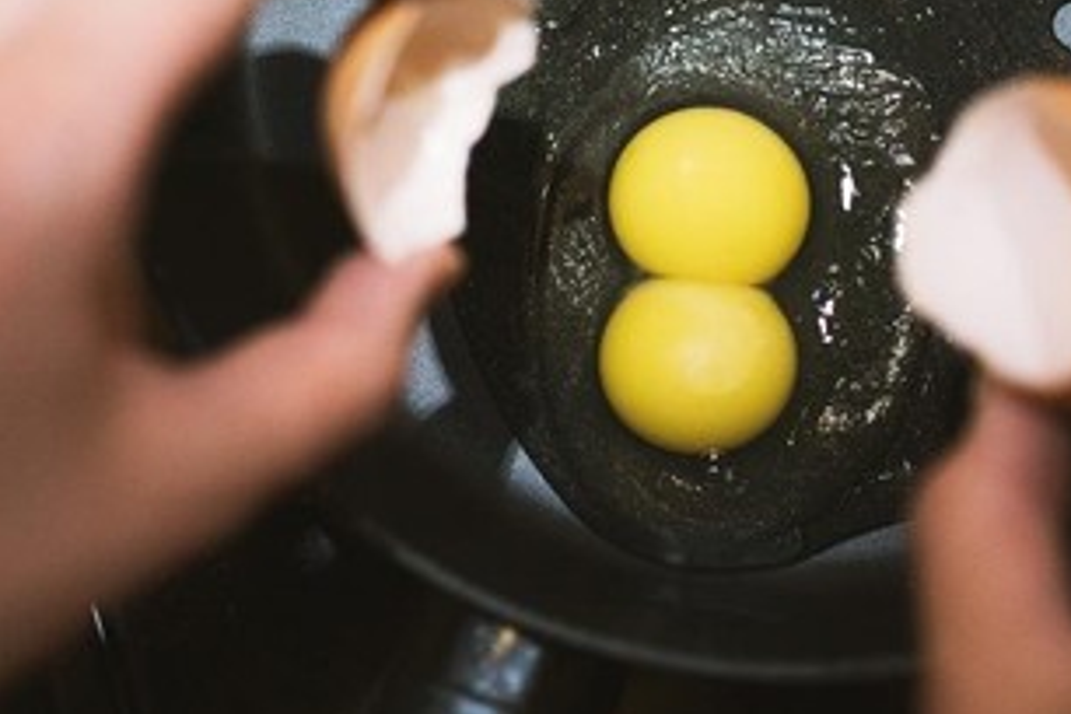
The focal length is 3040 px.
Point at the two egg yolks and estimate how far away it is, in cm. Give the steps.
Pixel: (705, 278)
Edge pixels: (691, 453), (712, 106)
Size in pixels = √((712 − 691)² + (453 − 106)²) = 348 px
Actual size ≈ 5.9 cm
Depth = focal length × actual size / size in pixels = 3040 × 5.9 / 348 = 51.5 cm
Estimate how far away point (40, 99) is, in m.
0.381
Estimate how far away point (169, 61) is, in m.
0.385
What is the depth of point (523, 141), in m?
0.536
